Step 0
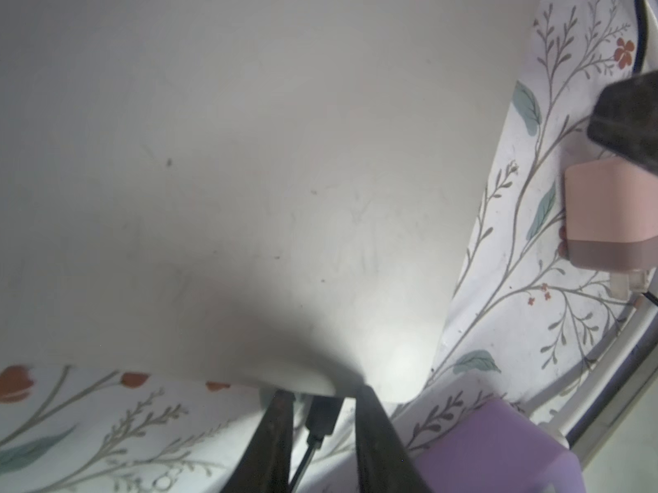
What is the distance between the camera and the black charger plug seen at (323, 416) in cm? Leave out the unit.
9.3
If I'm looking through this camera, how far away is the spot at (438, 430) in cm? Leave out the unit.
11.0
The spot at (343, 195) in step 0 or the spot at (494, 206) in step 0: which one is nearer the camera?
spot at (343, 195) in step 0
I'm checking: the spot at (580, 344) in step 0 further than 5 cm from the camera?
Yes
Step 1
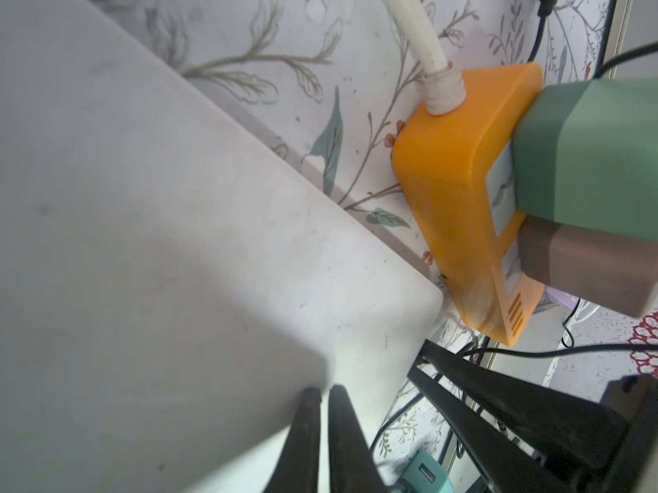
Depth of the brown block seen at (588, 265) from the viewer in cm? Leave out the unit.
10.9
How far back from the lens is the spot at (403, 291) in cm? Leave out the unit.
11.3
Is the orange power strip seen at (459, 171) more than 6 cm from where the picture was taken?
Yes
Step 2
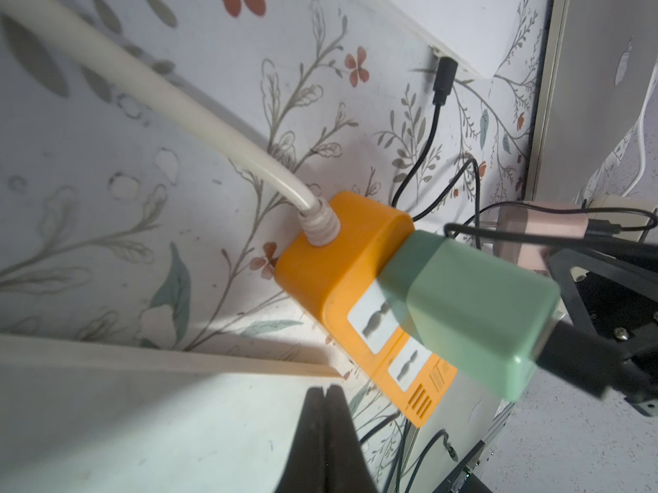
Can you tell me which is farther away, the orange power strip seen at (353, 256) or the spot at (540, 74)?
spot at (540, 74)
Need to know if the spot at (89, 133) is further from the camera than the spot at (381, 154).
No
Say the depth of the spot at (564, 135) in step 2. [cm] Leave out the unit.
22.6
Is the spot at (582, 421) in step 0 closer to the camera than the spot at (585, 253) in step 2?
Yes
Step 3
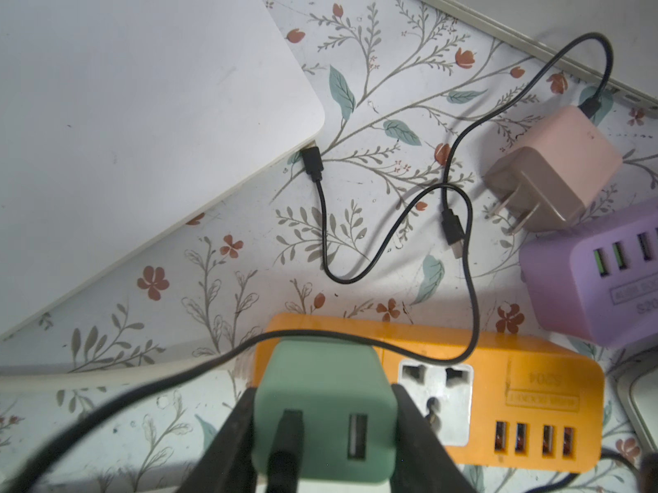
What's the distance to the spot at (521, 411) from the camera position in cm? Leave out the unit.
11.6
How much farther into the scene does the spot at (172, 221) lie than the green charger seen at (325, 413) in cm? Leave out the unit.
5.5
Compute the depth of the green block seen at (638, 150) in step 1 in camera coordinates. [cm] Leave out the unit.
7.0
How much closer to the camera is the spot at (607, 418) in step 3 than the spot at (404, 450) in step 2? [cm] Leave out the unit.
9.8
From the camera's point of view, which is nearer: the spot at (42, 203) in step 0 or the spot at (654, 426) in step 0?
spot at (42, 203) in step 0
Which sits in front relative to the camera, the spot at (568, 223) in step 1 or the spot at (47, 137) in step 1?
spot at (47, 137) in step 1
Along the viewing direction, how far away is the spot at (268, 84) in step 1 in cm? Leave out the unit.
7.0
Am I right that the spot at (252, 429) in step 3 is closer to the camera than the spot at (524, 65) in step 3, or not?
Yes
